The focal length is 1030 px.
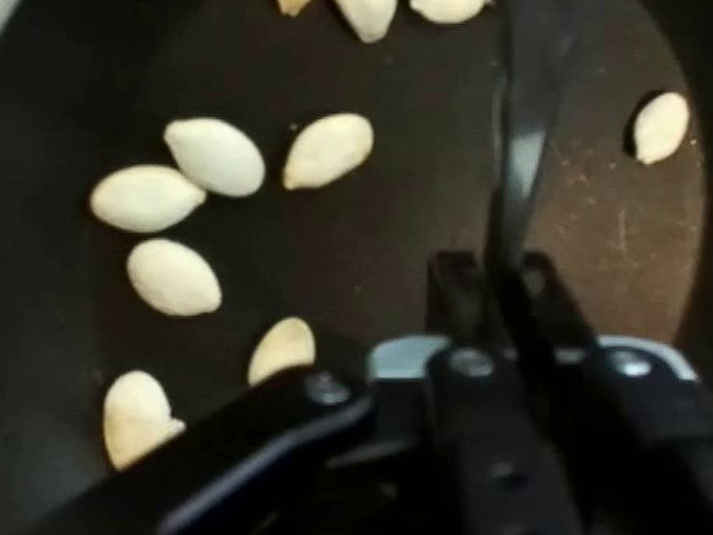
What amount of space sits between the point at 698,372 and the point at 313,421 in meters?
0.157

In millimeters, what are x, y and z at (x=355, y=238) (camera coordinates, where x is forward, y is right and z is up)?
(206, 0, 6)

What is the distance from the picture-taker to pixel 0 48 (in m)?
0.144

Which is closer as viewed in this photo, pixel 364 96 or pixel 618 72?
pixel 364 96

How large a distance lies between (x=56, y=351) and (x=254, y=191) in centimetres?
4.7

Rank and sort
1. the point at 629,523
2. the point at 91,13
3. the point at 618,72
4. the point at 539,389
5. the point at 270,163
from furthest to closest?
the point at 618,72 → the point at 270,163 → the point at 91,13 → the point at 539,389 → the point at 629,523

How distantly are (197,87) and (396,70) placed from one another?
40mm

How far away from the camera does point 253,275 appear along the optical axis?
0.201 metres

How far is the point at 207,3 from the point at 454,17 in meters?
0.049

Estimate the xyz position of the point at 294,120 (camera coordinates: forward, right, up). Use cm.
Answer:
(19.5, -1.2, 2.8)

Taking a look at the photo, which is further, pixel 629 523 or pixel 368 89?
pixel 368 89

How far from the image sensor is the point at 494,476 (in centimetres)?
9.9

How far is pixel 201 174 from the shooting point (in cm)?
18.9

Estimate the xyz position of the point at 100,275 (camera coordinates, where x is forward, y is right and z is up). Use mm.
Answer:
(189, -48, -2)

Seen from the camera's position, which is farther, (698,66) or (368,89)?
(698,66)

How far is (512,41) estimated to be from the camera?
0.146 m

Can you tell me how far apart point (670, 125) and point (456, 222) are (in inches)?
2.15

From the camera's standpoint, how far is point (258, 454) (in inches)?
4.26

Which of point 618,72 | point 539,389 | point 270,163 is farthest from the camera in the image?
point 618,72

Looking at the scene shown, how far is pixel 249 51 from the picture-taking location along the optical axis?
0.620 ft

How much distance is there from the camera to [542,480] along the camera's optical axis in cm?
9.9

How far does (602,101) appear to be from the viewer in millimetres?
222

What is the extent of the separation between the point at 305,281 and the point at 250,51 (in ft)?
0.154
